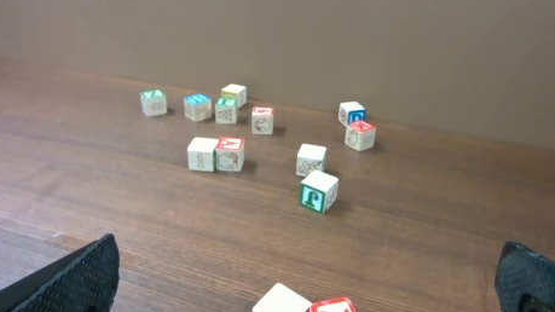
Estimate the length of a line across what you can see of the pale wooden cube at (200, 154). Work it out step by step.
Physical span ≈ 3.7 cm
Edge pixels: (199, 169), (203, 138)
Span in the image = √((203 − 199)² + (169 − 138)²) = 31 px
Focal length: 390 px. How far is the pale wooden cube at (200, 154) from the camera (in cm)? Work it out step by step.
Distance from the camera = focal length × physical span / span in the image = 390 × 3.7 / 31 = 46.5 cm
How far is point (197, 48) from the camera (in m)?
0.67
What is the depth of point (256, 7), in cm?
61.1
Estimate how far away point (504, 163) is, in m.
0.53
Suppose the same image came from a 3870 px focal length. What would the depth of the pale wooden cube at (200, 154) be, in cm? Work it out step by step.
Distance from the camera = focal length × physical span / span in the image = 3870 × 3.7 / 31 = 461.9 cm
